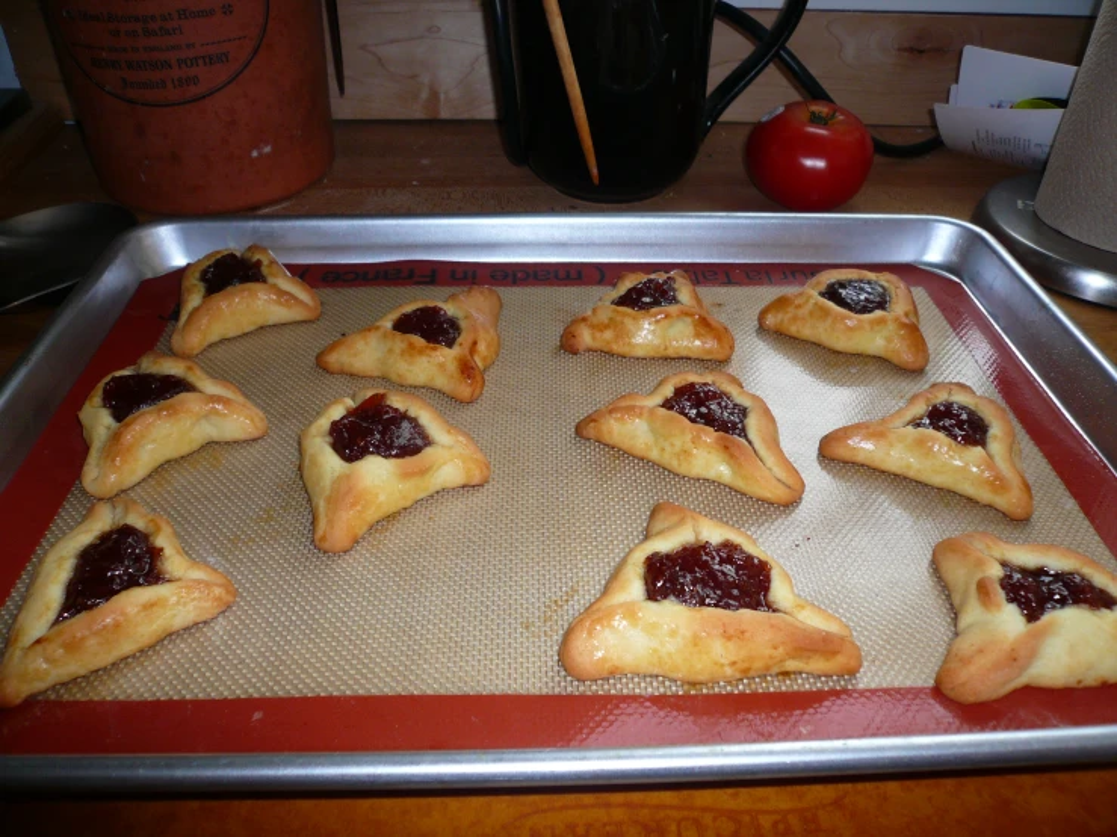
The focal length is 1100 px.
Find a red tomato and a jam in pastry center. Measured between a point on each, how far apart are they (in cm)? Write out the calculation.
Red tomato: pixel (809, 156), depth ≈ 59.4 cm
Jam in pastry center: pixel (709, 577), depth ≈ 39.3 cm
Offset in the image plane ≈ 21.5 cm
Depth offset = 59.4 − 39.3 = 20.1 cm
Distance = √(offset in the image plane² + depth offset²) = √(21.5² + 20.1²) = 29.4 cm
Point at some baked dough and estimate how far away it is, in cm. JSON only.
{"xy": [702, 627], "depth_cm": 37.4}
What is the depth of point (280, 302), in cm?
50.5
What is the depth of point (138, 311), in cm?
51.8
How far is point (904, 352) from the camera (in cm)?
48.7
